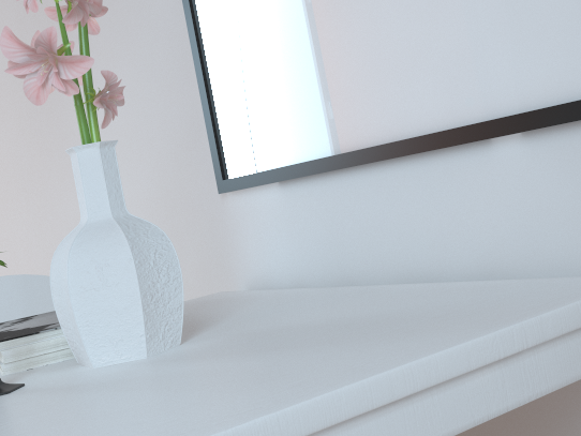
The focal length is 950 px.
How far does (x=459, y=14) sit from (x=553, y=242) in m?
0.28

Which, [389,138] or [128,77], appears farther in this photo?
[128,77]

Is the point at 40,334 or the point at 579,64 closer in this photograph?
the point at 579,64

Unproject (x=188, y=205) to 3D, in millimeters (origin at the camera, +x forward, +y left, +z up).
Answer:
(1715, 184, 24)

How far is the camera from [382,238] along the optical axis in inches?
51.2

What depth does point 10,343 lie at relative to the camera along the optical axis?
1.12 meters

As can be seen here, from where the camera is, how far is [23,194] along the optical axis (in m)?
2.37

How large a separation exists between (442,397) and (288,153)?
70 centimetres

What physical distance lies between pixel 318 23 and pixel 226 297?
0.46 meters

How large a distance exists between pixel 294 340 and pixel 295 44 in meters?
0.55

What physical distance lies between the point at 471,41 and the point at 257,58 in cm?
44

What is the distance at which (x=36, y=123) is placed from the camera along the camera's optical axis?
223 centimetres

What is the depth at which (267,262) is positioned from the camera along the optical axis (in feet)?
5.05

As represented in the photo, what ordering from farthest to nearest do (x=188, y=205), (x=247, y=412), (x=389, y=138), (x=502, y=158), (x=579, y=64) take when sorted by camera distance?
(x=188, y=205) > (x=389, y=138) > (x=502, y=158) > (x=579, y=64) > (x=247, y=412)

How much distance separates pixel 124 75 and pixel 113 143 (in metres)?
0.79

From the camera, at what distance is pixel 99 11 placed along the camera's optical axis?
40.8 inches

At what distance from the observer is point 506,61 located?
1.06 metres

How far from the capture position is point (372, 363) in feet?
2.53

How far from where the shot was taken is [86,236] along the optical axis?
1038mm

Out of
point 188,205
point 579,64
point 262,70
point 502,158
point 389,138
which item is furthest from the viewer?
point 188,205

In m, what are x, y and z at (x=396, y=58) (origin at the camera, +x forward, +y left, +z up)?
(1.20, -0.13, 0.20)

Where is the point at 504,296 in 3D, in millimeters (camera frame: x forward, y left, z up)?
(977, -218, -79)

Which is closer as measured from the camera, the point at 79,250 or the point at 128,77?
the point at 79,250
